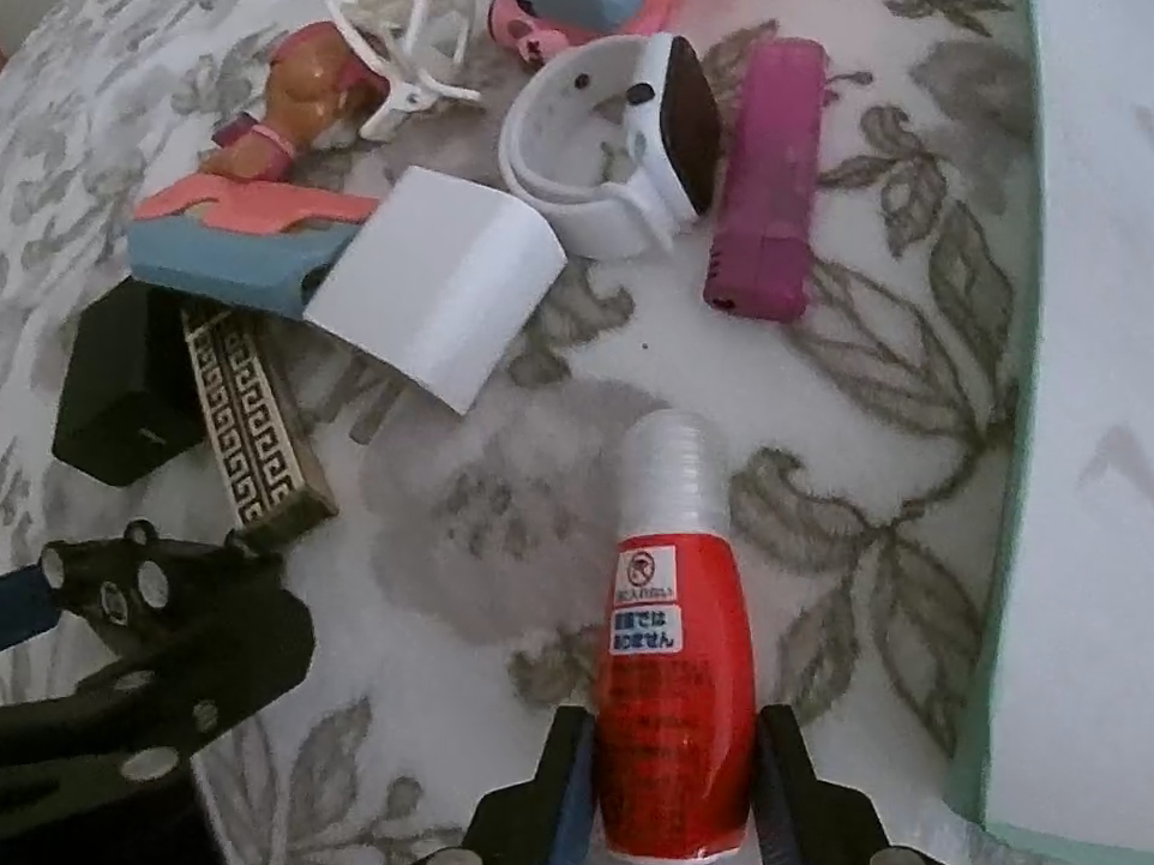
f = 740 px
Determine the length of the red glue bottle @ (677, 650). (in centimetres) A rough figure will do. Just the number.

8

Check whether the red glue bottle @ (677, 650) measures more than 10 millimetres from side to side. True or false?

true

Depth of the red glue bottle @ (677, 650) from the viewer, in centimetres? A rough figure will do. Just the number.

12

